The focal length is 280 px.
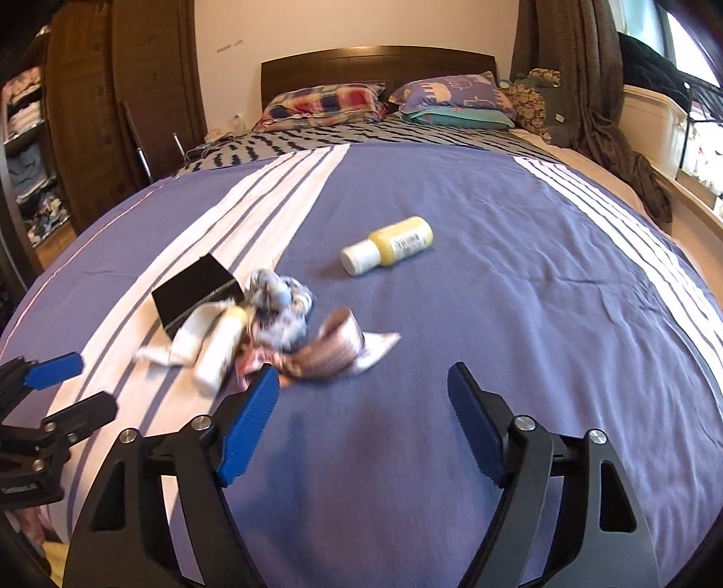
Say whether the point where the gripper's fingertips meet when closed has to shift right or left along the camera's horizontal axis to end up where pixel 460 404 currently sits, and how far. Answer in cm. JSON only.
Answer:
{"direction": "right", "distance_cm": 3.6}

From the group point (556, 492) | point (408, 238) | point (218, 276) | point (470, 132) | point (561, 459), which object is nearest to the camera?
point (561, 459)

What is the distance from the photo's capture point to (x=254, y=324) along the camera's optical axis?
0.17 m

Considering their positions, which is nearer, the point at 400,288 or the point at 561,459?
the point at 561,459

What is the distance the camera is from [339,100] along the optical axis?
108.8cm

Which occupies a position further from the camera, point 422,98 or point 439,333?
point 422,98

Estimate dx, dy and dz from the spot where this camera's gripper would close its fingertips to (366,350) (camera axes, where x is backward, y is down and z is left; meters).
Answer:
(-0.025, -0.007, -0.002)

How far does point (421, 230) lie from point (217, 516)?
0.762 ft

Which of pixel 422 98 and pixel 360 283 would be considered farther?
pixel 422 98

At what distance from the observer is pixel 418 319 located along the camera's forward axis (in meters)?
0.18

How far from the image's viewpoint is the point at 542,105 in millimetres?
880

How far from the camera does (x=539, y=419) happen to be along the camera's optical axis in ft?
0.37

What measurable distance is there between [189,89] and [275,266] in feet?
6.92

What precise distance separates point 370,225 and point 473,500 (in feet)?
0.85

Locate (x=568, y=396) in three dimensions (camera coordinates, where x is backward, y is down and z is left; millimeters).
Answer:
(-120, 57, -119)

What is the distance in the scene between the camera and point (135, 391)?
141 millimetres

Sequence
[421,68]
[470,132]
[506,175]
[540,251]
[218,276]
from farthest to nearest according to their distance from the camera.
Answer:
[421,68] > [470,132] > [506,175] > [540,251] > [218,276]

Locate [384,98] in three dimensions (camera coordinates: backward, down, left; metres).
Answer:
(-1.310, -1.154, -0.134)

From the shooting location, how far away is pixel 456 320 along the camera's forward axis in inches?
6.86

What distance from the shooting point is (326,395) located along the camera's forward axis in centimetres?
14.0

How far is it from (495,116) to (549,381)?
1.42 meters

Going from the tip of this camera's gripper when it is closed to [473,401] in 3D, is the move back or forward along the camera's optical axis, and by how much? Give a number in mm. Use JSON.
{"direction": "back", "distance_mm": 46}

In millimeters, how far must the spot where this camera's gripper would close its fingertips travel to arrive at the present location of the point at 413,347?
44

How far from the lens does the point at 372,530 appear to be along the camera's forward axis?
8.6cm

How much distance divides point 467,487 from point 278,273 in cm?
20.8

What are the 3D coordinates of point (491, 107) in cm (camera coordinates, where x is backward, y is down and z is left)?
(-103.2, -94.1, -64.5)

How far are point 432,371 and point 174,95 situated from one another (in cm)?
215.7
